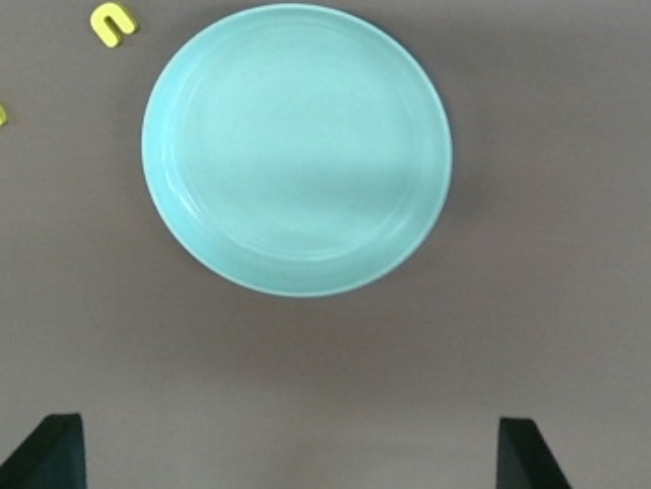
Q: Checking: how far is the surface at (x=613, y=120) from my camera right now, in cm? Roughly is fine.
A: 45cm
Q: Looking at this photo, would you say the surface at (x=2, y=357) is nearer to the camera than the surface at (x=544, y=80)? Yes or no?
A: no
Q: Give me the direct distance from the surface at (x=379, y=40) to the surface at (x=544, y=80). Measure in cm. Roughly is fine.
A: 11cm
Q: I'm checking: the surface at (x=408, y=0) further than 24cm from the camera? Yes or no?
A: yes
Q: What depth would a depth sensor at the camera report for the surface at (x=475, y=22), in cm? Roughly is fine.
A: 43cm
